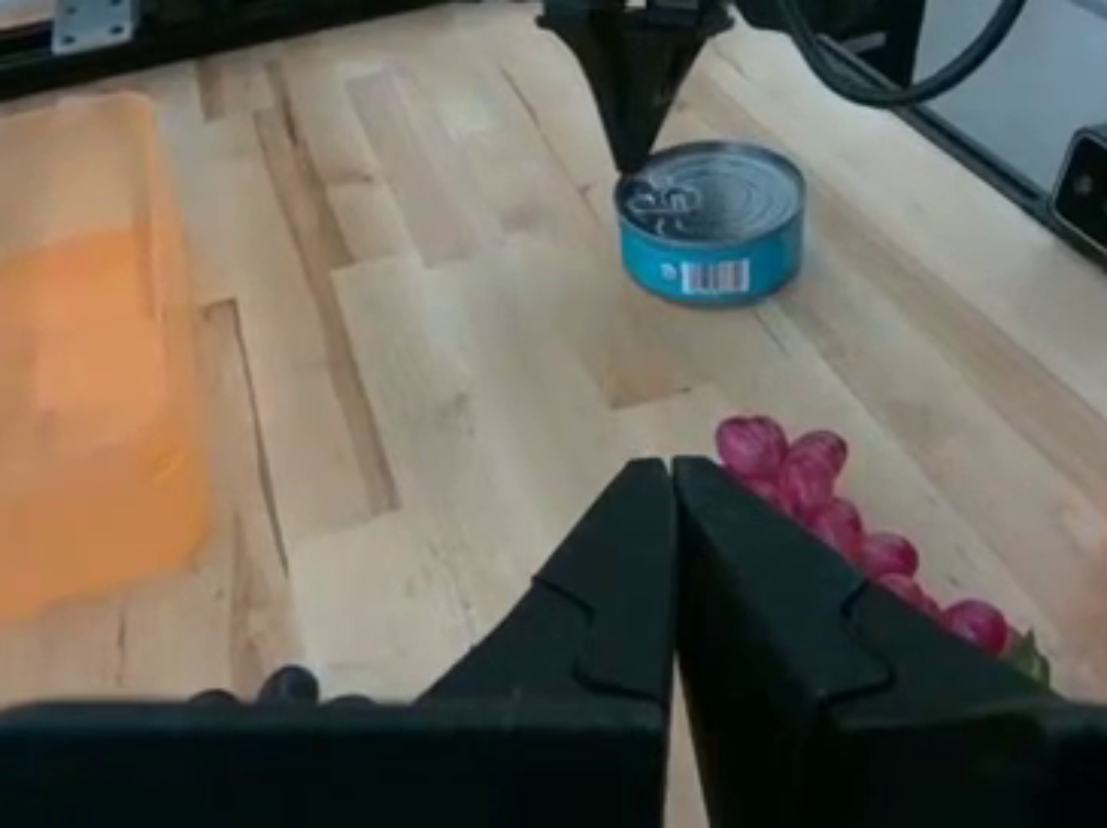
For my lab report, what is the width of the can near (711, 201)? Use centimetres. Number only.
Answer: 7.8
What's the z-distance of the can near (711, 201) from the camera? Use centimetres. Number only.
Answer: 43.9
